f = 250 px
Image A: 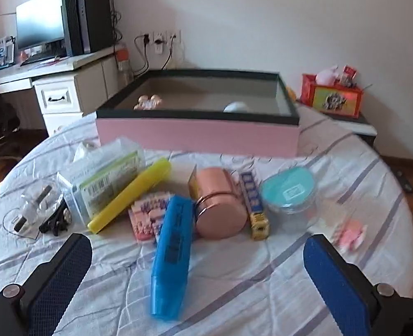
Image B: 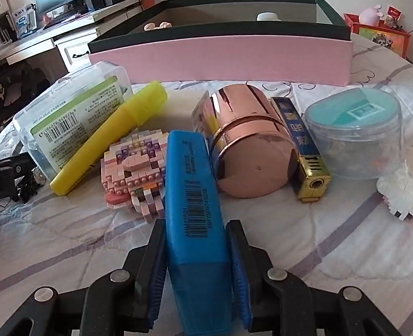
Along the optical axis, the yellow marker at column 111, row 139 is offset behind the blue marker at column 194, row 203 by 1.9 inches.
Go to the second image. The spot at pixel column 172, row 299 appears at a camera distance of 3.9 inches.
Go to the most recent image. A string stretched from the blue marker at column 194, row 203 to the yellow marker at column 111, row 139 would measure 3.2 inches.
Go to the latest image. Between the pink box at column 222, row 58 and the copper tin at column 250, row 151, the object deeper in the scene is the pink box.
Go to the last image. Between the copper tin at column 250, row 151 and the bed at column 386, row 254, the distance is 3.3 inches.
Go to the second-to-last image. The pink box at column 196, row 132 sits 12.7 inches from the camera.
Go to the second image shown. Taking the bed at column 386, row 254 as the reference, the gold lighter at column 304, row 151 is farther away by 1.3 inches.
